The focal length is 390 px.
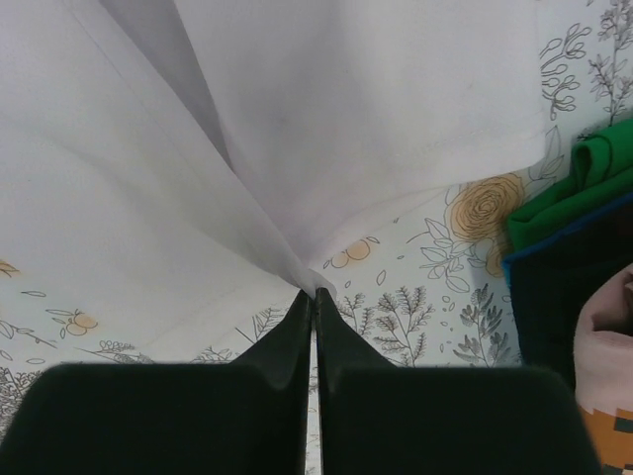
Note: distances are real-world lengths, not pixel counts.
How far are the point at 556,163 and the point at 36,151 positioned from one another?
213mm

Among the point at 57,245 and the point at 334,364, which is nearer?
the point at 334,364

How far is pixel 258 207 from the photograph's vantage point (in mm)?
159

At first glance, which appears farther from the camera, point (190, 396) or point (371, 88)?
point (371, 88)

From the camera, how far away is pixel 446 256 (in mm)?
200

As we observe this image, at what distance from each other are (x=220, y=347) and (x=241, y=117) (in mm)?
124

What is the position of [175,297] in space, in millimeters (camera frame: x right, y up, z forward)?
(-66, -26, 181)

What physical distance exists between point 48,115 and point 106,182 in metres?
0.028

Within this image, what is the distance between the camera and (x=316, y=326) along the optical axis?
0.103m

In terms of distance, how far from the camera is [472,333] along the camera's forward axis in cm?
24.5

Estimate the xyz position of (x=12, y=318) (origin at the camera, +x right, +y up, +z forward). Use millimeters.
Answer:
(-134, -34, 170)

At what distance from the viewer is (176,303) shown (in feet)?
0.600

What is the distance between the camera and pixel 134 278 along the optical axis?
170mm

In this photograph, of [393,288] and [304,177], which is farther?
[393,288]

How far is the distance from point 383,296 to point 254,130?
11.2 cm

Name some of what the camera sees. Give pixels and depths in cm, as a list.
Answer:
- cloth (247, 148): 14.6 cm

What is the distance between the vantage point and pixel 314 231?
0.171 metres

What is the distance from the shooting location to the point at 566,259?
15.7 cm
